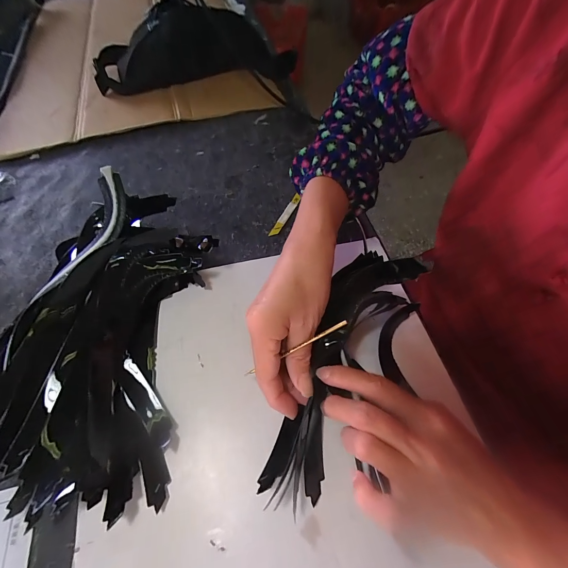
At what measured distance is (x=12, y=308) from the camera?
31.4cm

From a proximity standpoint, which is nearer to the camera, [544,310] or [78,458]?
[78,458]

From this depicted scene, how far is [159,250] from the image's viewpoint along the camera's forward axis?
0.277 meters

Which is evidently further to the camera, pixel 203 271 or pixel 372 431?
pixel 203 271

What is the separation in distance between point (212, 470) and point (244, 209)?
285 millimetres

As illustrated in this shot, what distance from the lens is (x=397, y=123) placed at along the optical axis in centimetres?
29.5

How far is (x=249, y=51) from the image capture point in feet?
2.277

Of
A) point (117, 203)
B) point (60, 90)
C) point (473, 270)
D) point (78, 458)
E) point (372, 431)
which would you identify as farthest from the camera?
point (60, 90)

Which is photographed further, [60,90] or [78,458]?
[60,90]

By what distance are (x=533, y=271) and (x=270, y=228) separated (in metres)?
0.267

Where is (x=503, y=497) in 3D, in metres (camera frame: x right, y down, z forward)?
(0.133, 0.129, 0.176)

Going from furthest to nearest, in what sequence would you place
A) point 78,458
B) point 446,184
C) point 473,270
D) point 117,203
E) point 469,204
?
point 446,184 > point 473,270 > point 469,204 > point 117,203 > point 78,458

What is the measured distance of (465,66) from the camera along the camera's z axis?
22.7 cm

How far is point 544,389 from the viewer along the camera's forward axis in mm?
297

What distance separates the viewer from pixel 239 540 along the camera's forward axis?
205 millimetres

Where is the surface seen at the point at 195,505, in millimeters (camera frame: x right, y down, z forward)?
(-67, 167, 219)

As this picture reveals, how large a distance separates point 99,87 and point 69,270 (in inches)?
18.18

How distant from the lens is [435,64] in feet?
0.772

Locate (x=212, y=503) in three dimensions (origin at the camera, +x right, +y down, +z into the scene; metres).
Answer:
(-0.054, 0.167, 0.220)

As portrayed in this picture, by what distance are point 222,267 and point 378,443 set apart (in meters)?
0.227

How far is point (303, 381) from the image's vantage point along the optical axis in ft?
0.728

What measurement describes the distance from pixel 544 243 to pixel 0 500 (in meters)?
0.489

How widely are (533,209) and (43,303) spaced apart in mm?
424
